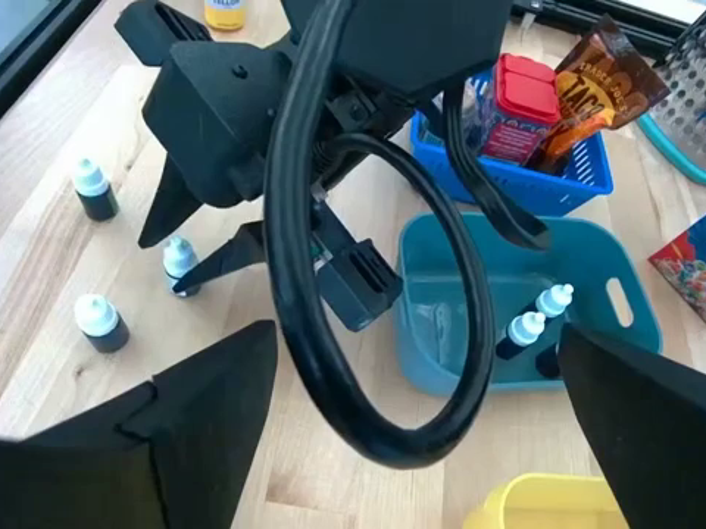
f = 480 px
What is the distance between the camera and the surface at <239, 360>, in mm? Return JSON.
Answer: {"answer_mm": 85}
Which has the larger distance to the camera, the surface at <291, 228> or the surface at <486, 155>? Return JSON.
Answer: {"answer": "surface at <486, 155>"}
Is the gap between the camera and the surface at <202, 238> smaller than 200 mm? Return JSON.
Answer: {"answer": false}
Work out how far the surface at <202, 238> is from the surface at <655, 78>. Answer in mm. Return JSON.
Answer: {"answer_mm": 323}
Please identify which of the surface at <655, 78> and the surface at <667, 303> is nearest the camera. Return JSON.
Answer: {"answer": "surface at <655, 78>"}
